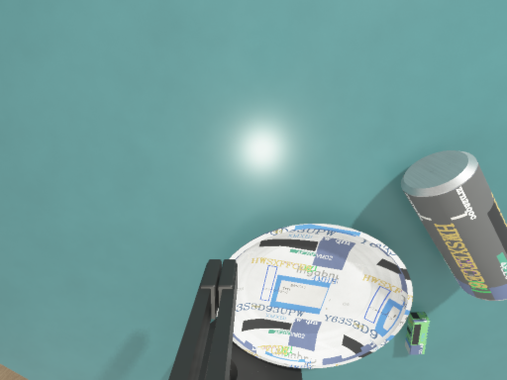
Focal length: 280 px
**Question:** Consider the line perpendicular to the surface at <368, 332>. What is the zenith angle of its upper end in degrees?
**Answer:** 33

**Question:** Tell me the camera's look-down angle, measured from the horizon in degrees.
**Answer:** 64

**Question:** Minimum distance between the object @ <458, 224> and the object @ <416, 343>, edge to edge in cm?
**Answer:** 6.3

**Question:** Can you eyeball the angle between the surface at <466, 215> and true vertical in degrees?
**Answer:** 86

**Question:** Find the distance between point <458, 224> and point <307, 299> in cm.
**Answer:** 17.0

